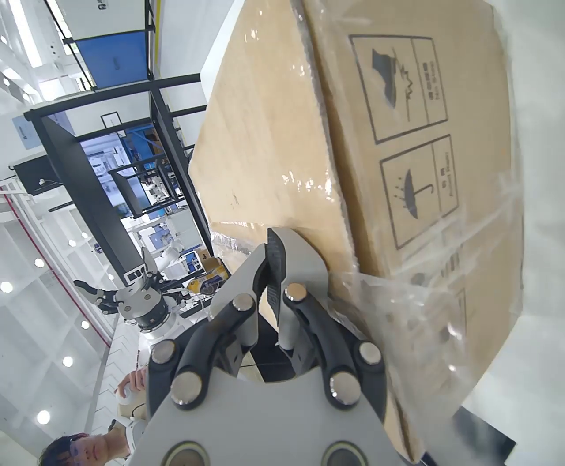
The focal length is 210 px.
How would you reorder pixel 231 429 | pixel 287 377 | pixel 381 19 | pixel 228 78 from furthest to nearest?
pixel 287 377 → pixel 228 78 → pixel 381 19 → pixel 231 429

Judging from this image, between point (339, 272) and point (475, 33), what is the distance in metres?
0.14

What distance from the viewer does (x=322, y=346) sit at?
66 mm

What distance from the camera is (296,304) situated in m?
0.08

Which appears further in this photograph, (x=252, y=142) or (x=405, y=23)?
(x=252, y=142)

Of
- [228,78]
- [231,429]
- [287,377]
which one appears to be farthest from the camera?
[287,377]

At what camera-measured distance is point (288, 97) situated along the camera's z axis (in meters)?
0.08

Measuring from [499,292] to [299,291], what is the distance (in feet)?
0.48

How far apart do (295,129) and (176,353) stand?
8.9cm

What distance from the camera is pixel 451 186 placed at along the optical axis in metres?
0.10

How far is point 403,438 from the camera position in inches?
4.24

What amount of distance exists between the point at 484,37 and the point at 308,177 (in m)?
0.13

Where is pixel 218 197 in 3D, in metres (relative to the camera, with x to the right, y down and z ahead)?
(-0.069, -0.037, 0.236)

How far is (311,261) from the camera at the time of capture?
0.10 m

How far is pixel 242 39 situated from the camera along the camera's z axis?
0.279 ft

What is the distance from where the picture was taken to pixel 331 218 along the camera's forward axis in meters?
0.09

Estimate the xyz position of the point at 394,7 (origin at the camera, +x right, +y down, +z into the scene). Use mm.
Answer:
(42, -83, 71)

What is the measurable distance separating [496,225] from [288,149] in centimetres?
13.3

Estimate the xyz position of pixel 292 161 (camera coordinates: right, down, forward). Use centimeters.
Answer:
(0.5, -3.1, 9.3)

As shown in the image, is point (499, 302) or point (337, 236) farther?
point (499, 302)

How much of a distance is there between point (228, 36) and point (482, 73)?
1.434ft

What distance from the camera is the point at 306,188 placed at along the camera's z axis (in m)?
0.09

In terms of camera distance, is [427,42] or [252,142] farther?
[252,142]
